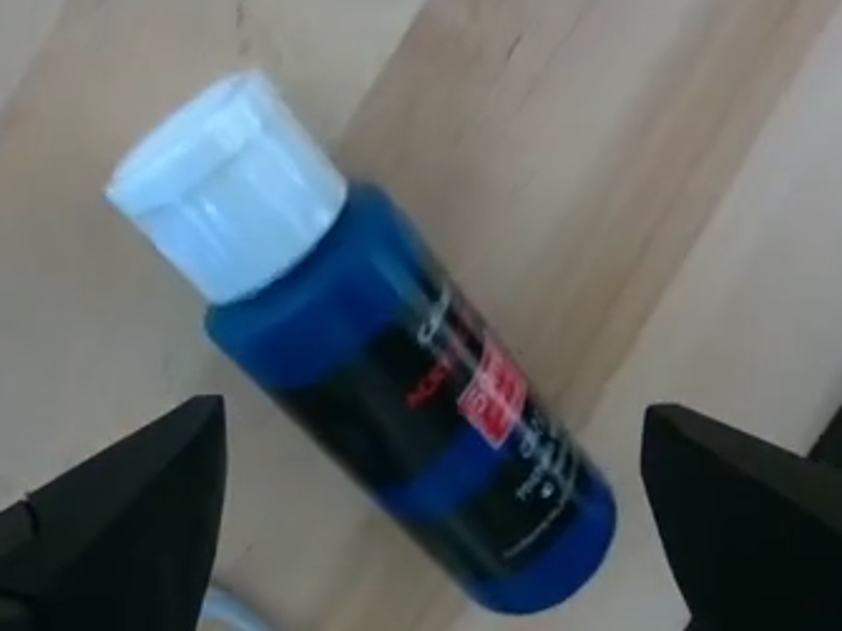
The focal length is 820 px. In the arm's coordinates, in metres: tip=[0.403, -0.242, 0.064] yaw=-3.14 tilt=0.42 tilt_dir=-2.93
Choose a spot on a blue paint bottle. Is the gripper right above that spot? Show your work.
Blue paint bottle: at (408, 411)
Where the gripper would land: (439, 433)
Gap right in the image ≈ -0.007 m
Gap up in the image ≈ 0.006 m
Image right, in the arm's axes = (cos(yaw), sin(yaw)) = (cos(-3.14), sin(-3.14)) = (-1.000, -0.002)
Image up, in the arm's axes = (-sin(yaw), cos(yaw)) = (0.002, -1.000)
Move = gap right · image right + gap up · image up = -0.007 · (-1.000, -0.002) + 0.006 · (0.002, -1.000) = (0.007, -0.006) m
Goal = tip + move = (0.403, -0.242) + (0.007, -0.006) = (0.410, -0.248) m
Distance to move = √(0.007² + (-0.006)²) = 0.009 m
Lined up (within 0.02 m)? 0.009 < 0.02, so yes
